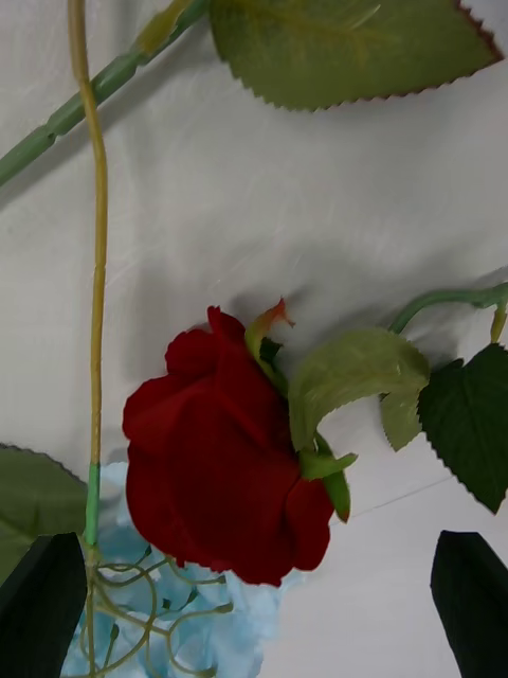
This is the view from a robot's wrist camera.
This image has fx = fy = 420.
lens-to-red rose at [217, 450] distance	4.8in
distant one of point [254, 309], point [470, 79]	Point [254, 309]
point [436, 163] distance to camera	5.0in
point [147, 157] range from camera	5.0in
